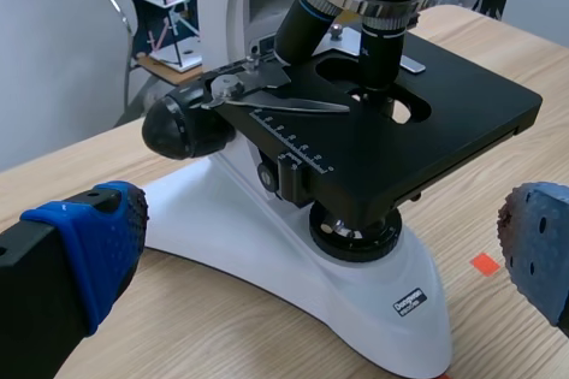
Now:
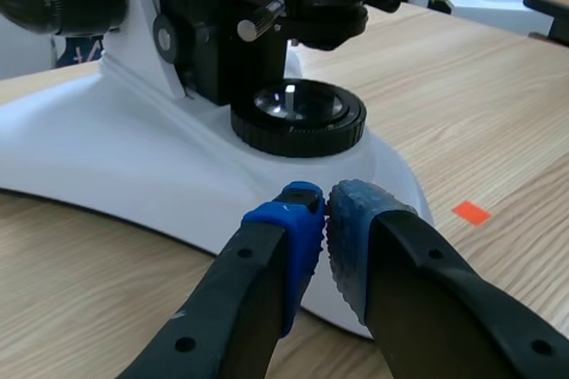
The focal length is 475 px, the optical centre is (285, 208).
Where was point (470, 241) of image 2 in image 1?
[480, 290]
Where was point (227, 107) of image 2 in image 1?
[306, 210]
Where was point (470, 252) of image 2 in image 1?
[478, 301]
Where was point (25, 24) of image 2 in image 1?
[170, 157]
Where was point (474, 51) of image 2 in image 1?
[517, 73]
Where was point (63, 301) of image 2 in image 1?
[201, 335]
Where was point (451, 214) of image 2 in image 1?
[469, 265]
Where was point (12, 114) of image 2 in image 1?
[154, 199]
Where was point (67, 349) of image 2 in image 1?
[210, 370]
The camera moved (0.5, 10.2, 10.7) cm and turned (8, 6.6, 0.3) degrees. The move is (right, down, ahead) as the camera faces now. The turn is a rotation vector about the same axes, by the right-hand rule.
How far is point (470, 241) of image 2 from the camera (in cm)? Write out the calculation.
Same point in image 1: (480, 290)
Lens distortion: small
Corrected for the turn = (480, 290) rotated by (-8, -6.6, -0.3) degrees = (425, 355)
Shift in y = 355 − 241 = 114 px
Pixels from centre = 355 − 208 = 147 px
Depth = (focal length × move down − pixels from centre × move ahead) ÷ shift = (475 × 10.2 − 147 × 10.7) ÷ 114 = (4845 − 1572.9) ÷ 114 = 3272.1 ÷ 114 = 28.7 cm
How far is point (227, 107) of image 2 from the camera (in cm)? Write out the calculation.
Same point in image 1: (306, 210)
Lens distortion: small
Corrected for the turn = (306, 210) rotated by (-8, -6.6, -0.3) degrees = (251, 277)
Shift in y = 277 − 107 = 170 px
Pixels from centre = 277 − 208 = 69 px
Depth = (focal length × move down − pixels from centre × move ahead) ÷ shift = (475 × 10.2 − 69 × 10.7) ÷ 170 = (4845 − 738.3) ÷ 170 = 4106.7 ÷ 170 = 24.2 cm
